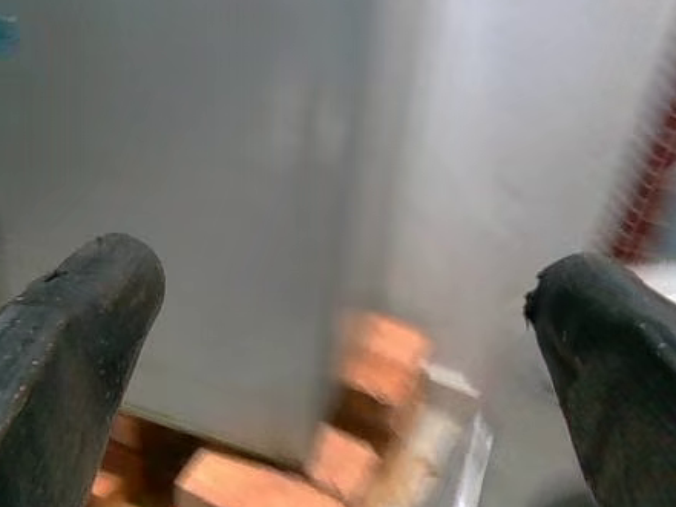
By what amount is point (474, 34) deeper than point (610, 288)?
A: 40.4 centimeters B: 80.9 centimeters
B
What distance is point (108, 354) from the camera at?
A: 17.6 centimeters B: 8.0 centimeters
B
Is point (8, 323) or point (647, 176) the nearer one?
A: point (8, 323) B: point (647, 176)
A
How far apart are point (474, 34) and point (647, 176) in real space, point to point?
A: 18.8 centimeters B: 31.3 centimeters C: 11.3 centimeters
B
